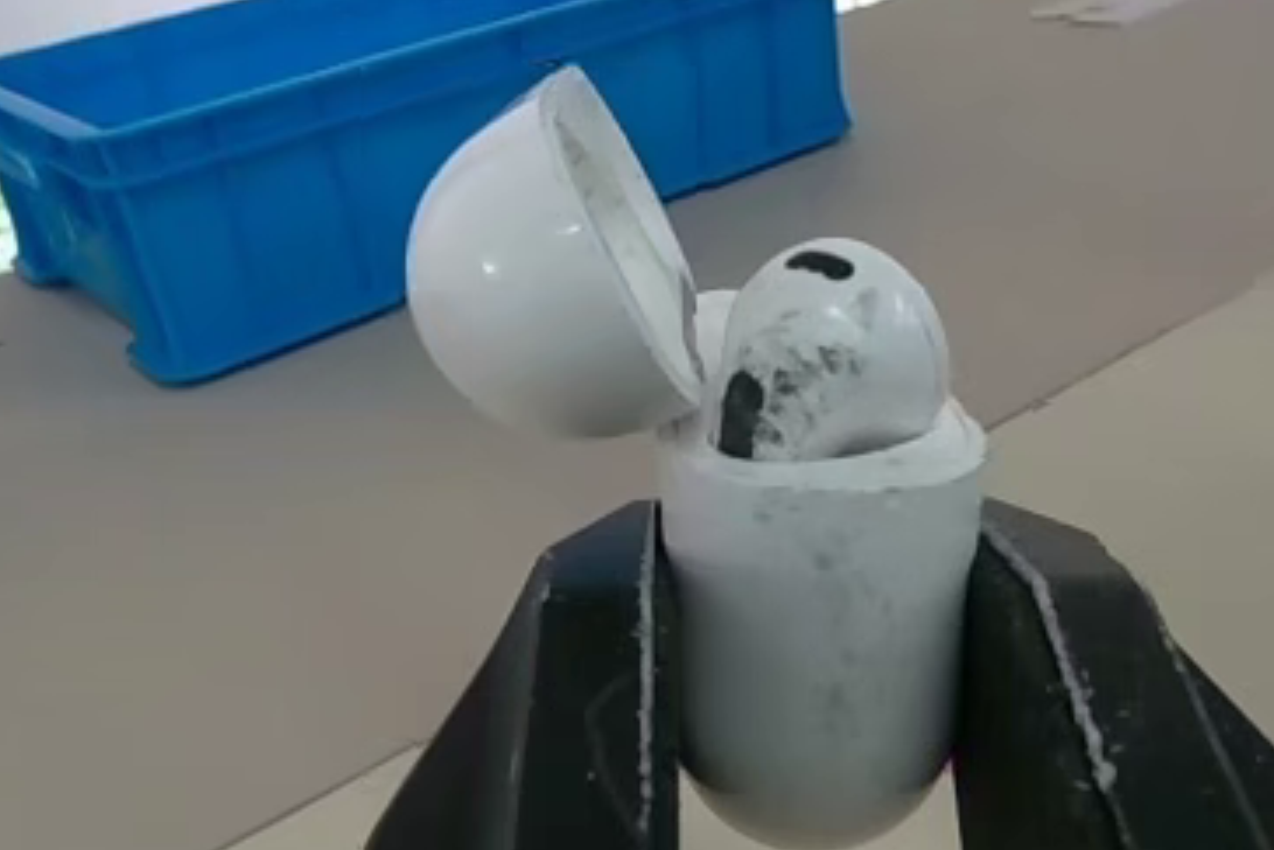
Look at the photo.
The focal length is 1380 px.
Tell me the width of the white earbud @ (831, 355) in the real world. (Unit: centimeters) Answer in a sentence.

For the white earbud @ (831, 355), the width is 1.3cm.

